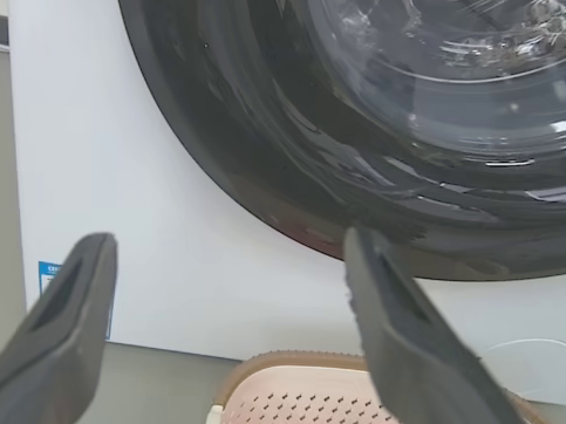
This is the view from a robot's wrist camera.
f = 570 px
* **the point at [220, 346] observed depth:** 546 millimeters.
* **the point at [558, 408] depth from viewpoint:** 704 millimeters.
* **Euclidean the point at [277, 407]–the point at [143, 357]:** 160 millimeters.
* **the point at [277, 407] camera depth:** 490 millimeters.
